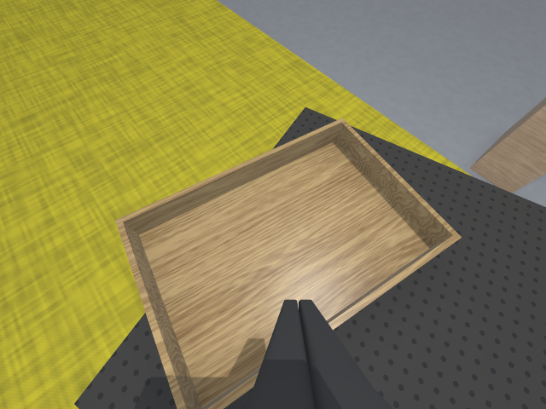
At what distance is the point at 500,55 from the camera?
1.910 meters

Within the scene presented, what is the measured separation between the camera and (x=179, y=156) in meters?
0.279

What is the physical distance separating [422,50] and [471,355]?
7.880 feet

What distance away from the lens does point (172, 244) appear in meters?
0.227

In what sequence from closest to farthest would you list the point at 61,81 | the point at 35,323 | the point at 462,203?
the point at 35,323 < the point at 462,203 < the point at 61,81

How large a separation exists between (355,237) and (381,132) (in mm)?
149

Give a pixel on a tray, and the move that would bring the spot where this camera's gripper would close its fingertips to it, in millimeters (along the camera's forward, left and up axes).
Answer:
(270, 253), offset (119, 12, 1)

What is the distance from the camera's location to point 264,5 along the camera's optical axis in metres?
2.206

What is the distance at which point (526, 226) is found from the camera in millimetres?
245

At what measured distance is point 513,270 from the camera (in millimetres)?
224

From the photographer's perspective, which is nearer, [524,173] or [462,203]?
[462,203]

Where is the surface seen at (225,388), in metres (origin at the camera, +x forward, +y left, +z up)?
(0.177, 0.034, -0.133)

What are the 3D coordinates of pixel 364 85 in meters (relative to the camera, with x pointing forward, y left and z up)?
(1.712, -0.638, 0.827)

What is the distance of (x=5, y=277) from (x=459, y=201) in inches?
17.10

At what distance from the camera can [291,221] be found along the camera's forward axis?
0.785ft

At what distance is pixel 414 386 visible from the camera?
7.17 inches

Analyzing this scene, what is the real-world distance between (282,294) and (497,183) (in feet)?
5.391

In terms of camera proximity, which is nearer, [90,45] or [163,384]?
[163,384]
